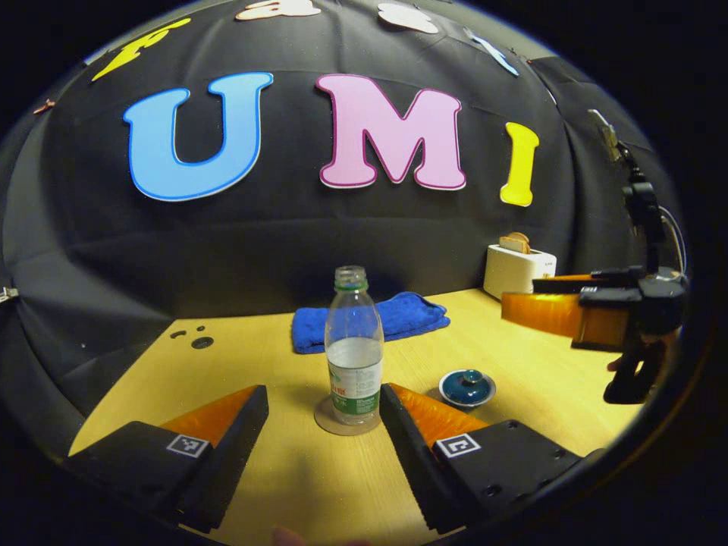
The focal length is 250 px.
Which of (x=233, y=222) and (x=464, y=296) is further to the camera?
(x=464, y=296)

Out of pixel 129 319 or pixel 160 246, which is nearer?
pixel 160 246

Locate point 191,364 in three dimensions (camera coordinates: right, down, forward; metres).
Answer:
(-0.317, 0.199, 0.348)

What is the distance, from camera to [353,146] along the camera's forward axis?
0.42 m

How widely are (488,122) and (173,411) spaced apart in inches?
38.45

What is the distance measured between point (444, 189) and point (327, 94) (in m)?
0.35

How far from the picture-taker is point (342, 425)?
0.25 meters

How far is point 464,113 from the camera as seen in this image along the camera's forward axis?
45.2 centimetres

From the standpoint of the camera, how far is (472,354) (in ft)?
1.34

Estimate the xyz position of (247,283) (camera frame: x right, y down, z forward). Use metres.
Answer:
(-0.257, 0.025, 0.503)

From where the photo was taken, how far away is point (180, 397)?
0.26 m

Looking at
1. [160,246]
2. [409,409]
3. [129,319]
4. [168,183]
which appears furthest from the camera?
[129,319]

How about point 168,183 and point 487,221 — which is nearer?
point 168,183

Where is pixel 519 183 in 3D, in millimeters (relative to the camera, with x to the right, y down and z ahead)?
(486, -300, 580)

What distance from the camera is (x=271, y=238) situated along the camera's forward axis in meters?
0.47

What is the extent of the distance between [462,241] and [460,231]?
3.3 centimetres

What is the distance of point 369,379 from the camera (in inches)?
8.95

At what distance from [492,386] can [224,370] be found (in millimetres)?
428

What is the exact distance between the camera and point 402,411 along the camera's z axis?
11.0 cm

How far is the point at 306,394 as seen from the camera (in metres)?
0.31

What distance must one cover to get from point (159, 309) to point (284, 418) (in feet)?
1.55

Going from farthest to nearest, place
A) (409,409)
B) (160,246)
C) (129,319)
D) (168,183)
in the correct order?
(129,319) → (160,246) → (168,183) → (409,409)

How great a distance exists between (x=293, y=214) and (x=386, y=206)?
0.639 feet
